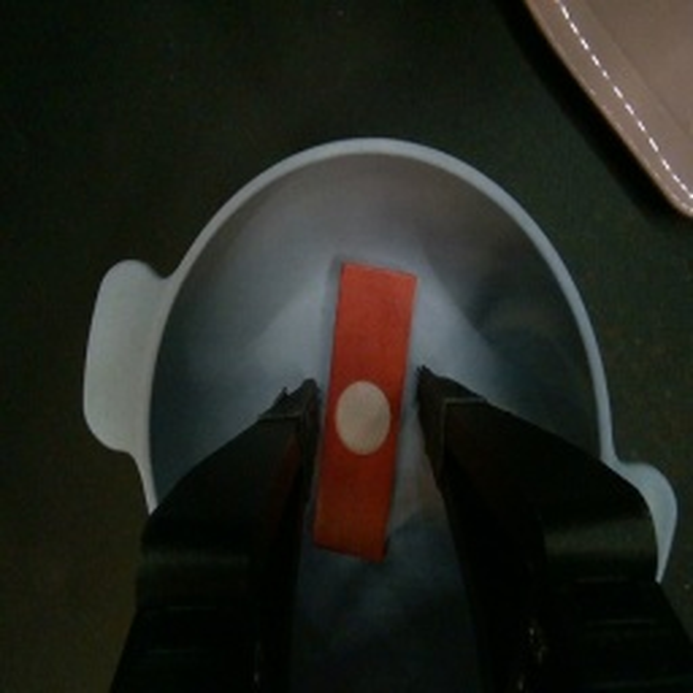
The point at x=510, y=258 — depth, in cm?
11.1
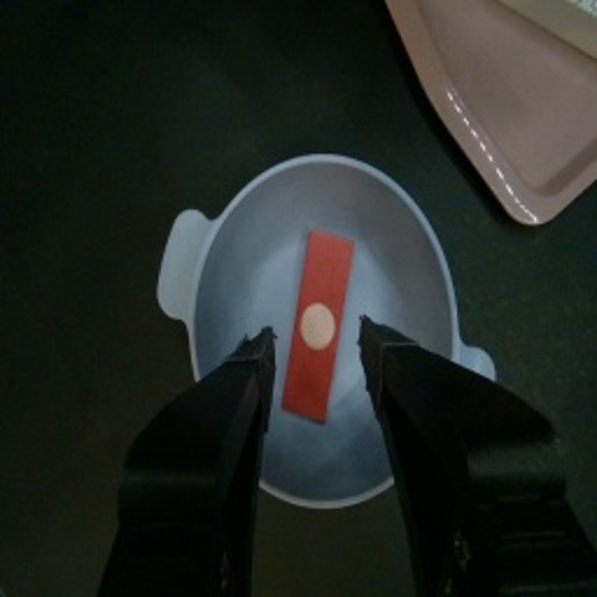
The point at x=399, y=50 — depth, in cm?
21.4
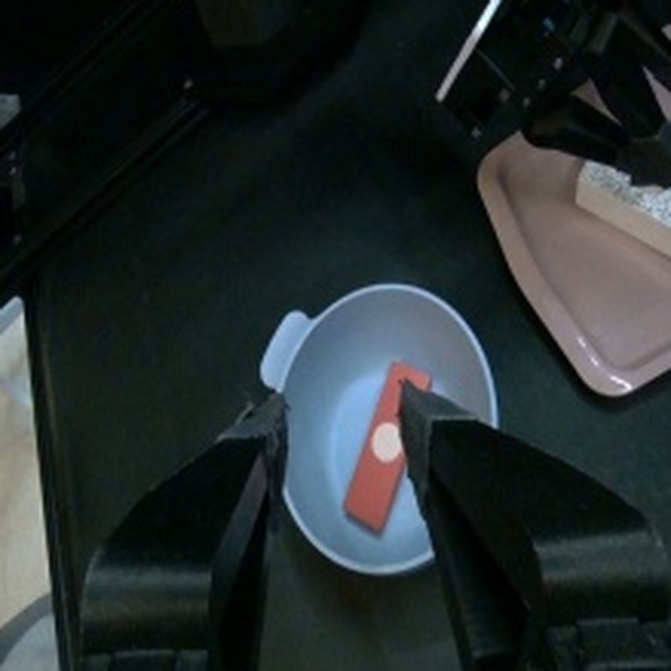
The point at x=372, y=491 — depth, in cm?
27.9
